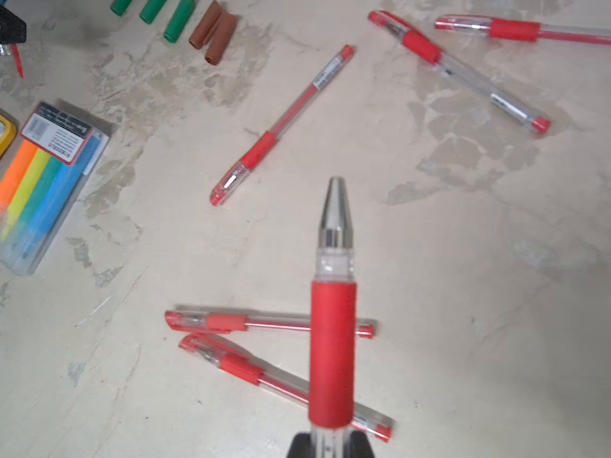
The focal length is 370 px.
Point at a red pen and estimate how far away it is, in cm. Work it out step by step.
Location: (245, 164)
Opposite edges: (210, 203), (352, 48)
Span in pixels = sqrt((352 - 210)**2 + (203 - 48)**2) = 210 px
True span ~ 15.4 cm
Distance from the camera = focal length * true span / span in pixels = 370 * 15.4 / 210 = 27.1 cm
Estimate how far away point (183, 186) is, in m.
0.301
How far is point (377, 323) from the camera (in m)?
0.226
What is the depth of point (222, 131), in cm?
30.4
